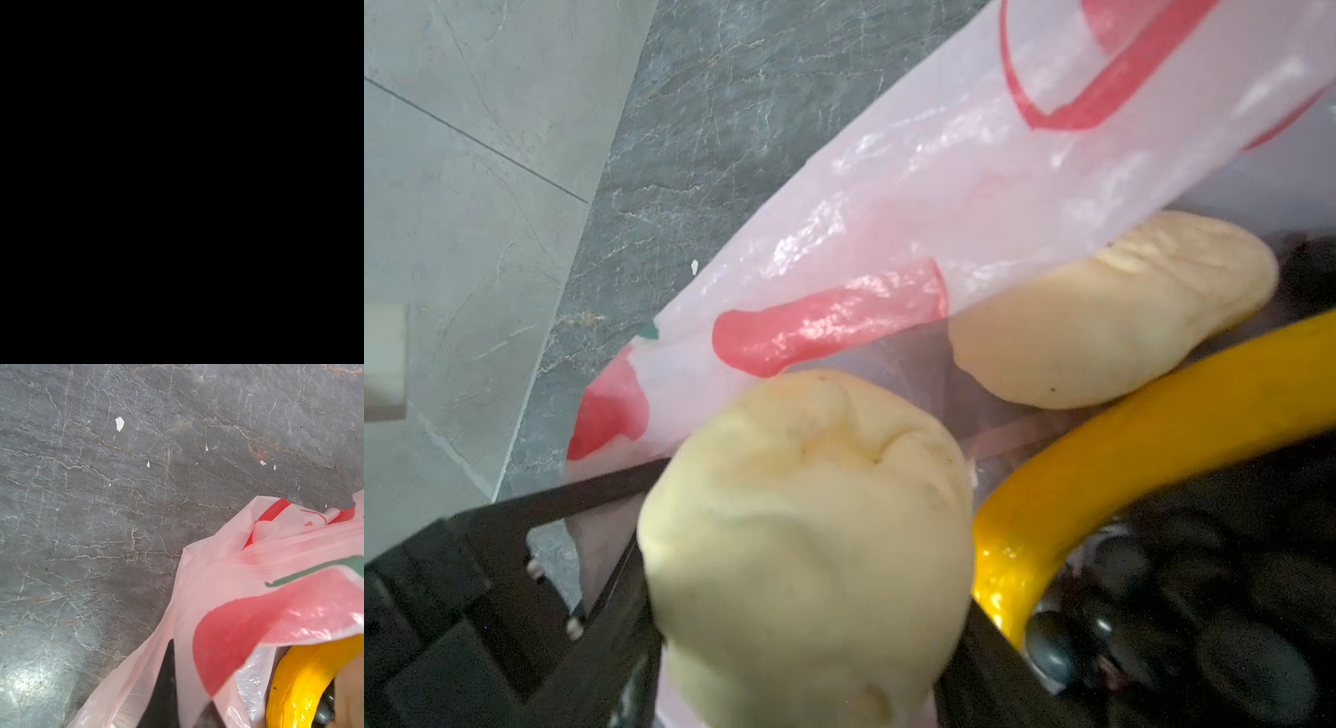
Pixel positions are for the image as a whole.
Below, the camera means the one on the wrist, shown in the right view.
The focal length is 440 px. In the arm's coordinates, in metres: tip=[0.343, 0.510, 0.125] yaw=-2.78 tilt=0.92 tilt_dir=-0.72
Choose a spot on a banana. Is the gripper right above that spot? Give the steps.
Banana: at (1216, 395)
Where the gripper would land: (794, 587)
Error right in the image ≈ 0.092 m
Error up in the image ≈ 0.041 m
Image right, in the arm's axes = (cos(yaw), sin(yaw)) = (cos(-2.78), sin(-2.78)) = (-0.935, -0.354)
Image up, in the arm's axes = (-sin(yaw), cos(yaw)) = (0.354, -0.935)
Move = error right · image right + error up · image up = 0.092 · (-0.935, -0.354) + 0.041 · (0.354, -0.935) = (-0.072, -0.071) m
New position = tip + move = (0.343, 0.510) + (-0.072, -0.071) = (0.271, 0.439) m
Distance to move = √((-0.072)² + (-0.071)²) = 0.101 m
Lined up (within 0.02 m)? 0.101 ≥ 0.02, so no
